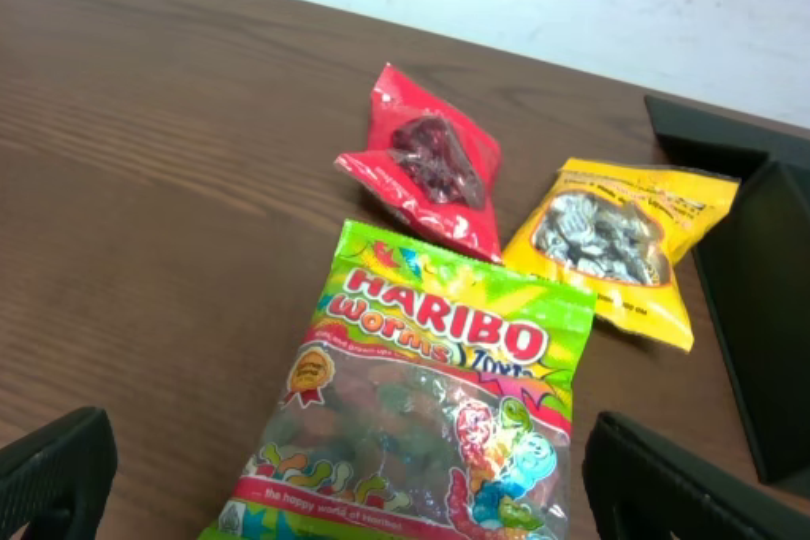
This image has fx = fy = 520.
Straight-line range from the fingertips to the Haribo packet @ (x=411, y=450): 13 cm.
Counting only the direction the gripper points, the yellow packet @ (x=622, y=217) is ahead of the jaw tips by 23 cm.
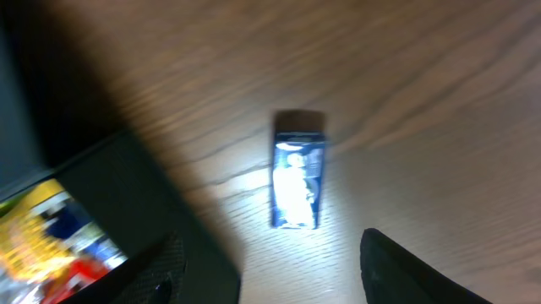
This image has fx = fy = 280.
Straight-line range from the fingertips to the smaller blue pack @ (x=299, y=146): 10 cm.
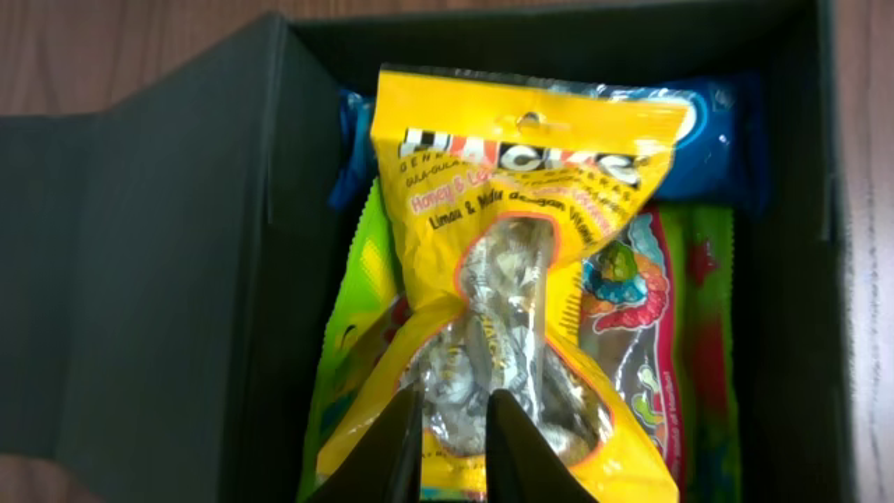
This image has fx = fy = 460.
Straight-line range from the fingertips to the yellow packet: 10 cm.
